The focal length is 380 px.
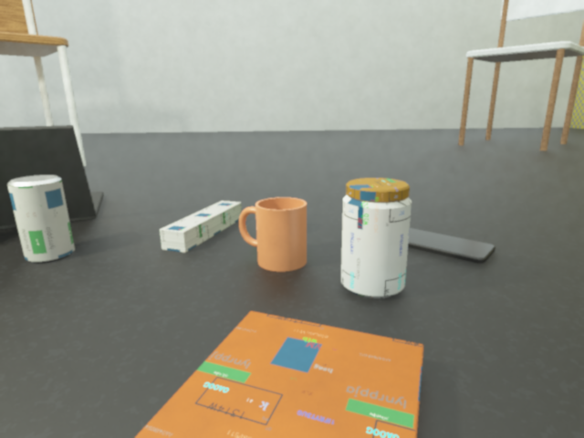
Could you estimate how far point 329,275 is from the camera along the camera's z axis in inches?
20.14

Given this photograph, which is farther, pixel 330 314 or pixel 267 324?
pixel 330 314

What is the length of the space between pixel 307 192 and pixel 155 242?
0.46 metres

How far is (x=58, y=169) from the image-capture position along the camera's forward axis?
67.7 cm

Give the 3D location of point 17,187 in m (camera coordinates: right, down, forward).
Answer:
(-0.380, -0.044, 0.526)

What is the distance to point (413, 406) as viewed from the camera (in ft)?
0.84

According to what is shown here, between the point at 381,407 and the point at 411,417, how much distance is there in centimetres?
1.9

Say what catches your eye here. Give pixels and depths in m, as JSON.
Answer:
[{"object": "can", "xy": [41, 218], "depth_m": 0.544}, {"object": "phone", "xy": [450, 245], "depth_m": 0.586}, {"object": "mug", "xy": [278, 233], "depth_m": 0.509}, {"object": "jar", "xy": [375, 236], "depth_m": 0.421}]

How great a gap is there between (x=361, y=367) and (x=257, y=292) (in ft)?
0.65

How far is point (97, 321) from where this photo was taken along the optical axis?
40.9cm

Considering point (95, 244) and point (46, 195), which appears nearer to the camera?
point (46, 195)

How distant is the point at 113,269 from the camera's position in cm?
53.8

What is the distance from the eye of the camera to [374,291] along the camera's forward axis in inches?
17.34

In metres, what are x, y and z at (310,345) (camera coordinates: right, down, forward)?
(0.016, 0.108, 0.324)

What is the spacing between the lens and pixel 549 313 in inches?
16.23

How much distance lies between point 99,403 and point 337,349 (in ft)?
0.63

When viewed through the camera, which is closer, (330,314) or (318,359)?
(318,359)

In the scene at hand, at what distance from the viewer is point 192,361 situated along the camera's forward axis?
1.124ft
